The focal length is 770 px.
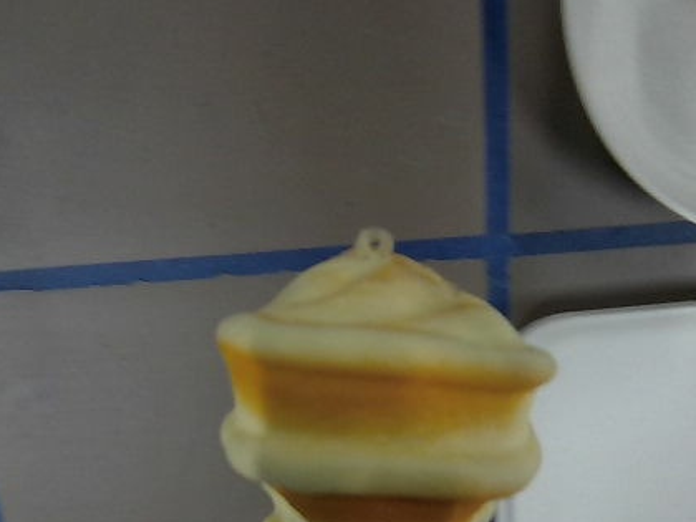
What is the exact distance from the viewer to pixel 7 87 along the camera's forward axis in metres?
0.296

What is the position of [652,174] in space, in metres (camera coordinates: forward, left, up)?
(0.321, -0.123, 0.035)

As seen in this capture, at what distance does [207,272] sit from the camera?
32.4 cm

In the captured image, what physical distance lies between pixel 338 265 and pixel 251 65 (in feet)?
0.630

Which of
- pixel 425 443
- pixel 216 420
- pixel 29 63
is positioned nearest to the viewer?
pixel 425 443

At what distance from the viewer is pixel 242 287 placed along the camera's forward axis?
1.073 ft

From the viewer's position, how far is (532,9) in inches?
11.98

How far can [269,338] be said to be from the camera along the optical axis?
0.114m

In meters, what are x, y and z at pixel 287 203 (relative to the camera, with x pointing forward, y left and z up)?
(0.318, 0.025, 0.024)

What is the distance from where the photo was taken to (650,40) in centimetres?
30.9

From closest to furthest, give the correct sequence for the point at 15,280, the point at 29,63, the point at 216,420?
the point at 29,63 < the point at 15,280 < the point at 216,420

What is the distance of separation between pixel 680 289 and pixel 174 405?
228mm

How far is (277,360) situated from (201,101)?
21.1cm

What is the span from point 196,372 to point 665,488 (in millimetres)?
226

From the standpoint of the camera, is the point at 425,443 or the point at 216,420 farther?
the point at 216,420

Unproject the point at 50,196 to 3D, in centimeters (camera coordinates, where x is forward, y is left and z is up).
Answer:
(31.0, 12.1, 2.6)

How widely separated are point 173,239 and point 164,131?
44 mm

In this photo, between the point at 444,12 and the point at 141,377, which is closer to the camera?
the point at 444,12

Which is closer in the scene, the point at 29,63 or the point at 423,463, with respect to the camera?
the point at 423,463

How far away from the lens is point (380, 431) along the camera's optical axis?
0.113 meters

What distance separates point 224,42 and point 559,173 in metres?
0.145

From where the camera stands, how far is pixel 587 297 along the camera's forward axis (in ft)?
1.114

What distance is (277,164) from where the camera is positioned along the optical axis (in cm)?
31.3
